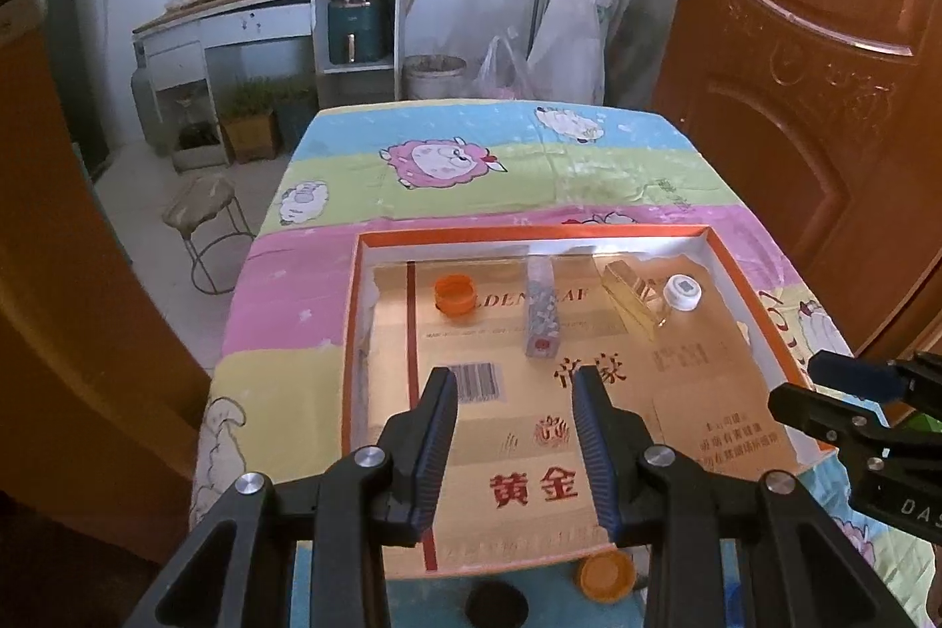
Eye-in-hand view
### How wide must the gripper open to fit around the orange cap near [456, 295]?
2.9 centimeters.

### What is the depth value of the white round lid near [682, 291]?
30.5 centimeters.

